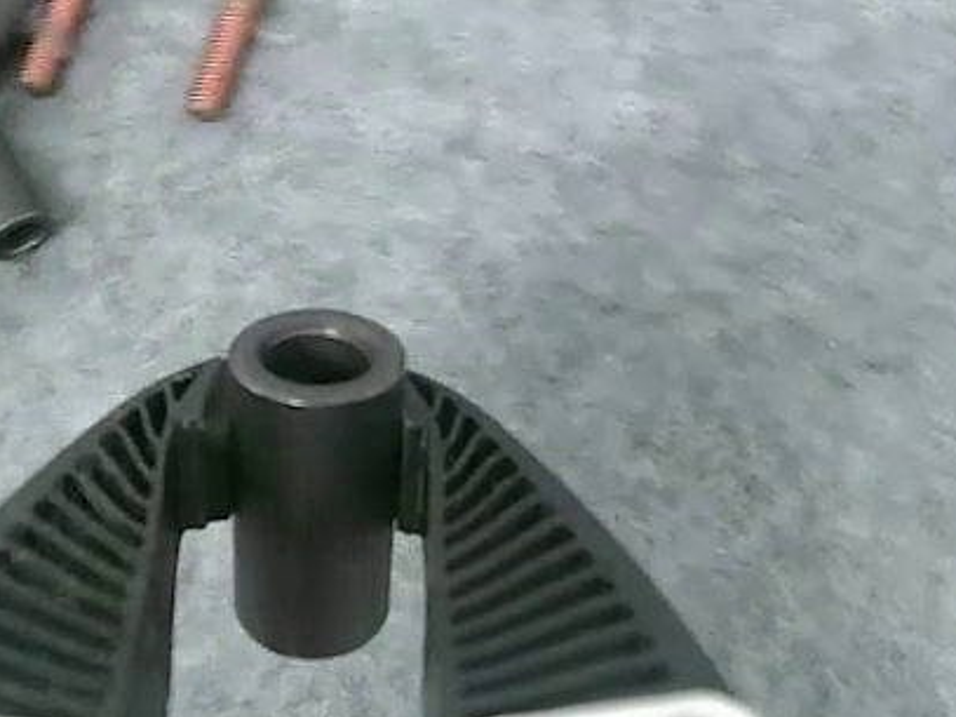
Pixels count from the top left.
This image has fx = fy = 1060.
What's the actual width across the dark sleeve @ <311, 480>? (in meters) 0.02
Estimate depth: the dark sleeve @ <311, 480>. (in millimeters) 120
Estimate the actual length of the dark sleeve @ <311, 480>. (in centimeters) 4
